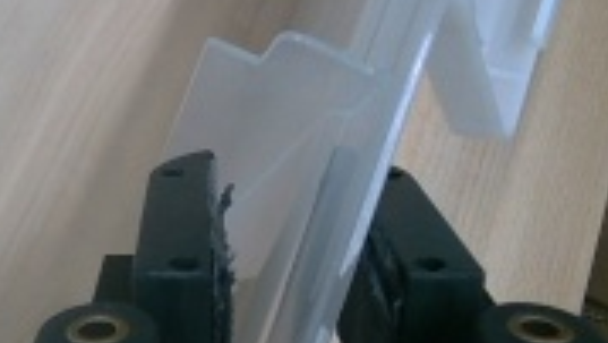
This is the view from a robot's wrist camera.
Which is closest to the camera between the point at (599, 49) and the point at (283, 215)? Answer in a sentence.
Between the point at (599, 49) and the point at (283, 215), the lens is nearest to the point at (283, 215).
Using depth, how far is the point at (280, 140) from the point at (283, 215), in inches? Answer in a sentence.
Measured in 3D, the distance from the point at (280, 140) to the point at (283, 215) is 0.3 inches.
Is the point at (531, 168) further back in the scene than the point at (280, 140)?
yes
Checking: how far is the point at (405, 222) from my camera right now, in inches? Answer in a sentence.
As far as I can tell, the point at (405, 222) is 3.6 inches from the camera.
Depth estimate for the point at (117, 89), please. Use inches. Answer in a sentence.
The picture puts the point at (117, 89) at a depth of 7.2 inches.
How far is the point at (290, 236) from where the picture was taken, in inches? Answer in a sentence.
From where the picture was taken, the point at (290, 236) is about 3.3 inches away.
If you measured straight from the point at (290, 236) to the point at (599, 49) with a ruler, what would you get, in inches? Answer in a sentence.
The distance from the point at (290, 236) to the point at (599, 49) is 7.0 inches.
